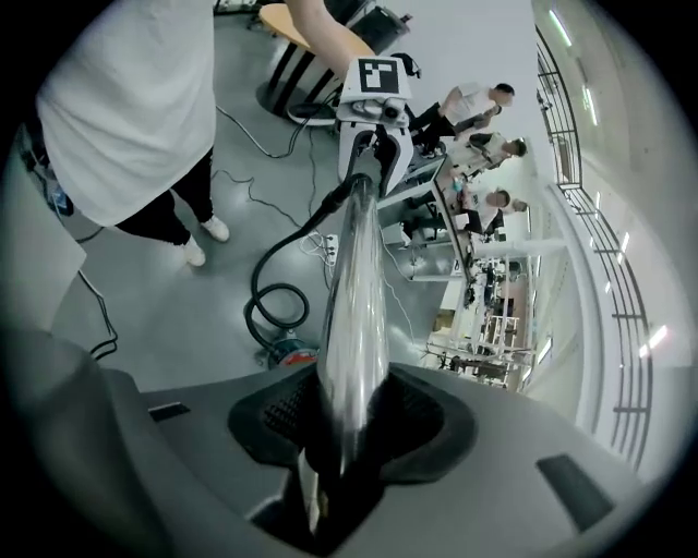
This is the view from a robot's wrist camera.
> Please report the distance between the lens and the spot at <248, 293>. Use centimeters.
99.8 centimeters.
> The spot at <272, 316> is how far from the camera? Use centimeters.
106.4 centimeters.
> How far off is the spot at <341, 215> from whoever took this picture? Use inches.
57.3 inches.
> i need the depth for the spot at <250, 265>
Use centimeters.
100.3 centimeters.
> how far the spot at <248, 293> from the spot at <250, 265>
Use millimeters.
192 millimeters.
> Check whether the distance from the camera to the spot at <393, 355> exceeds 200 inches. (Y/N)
N.
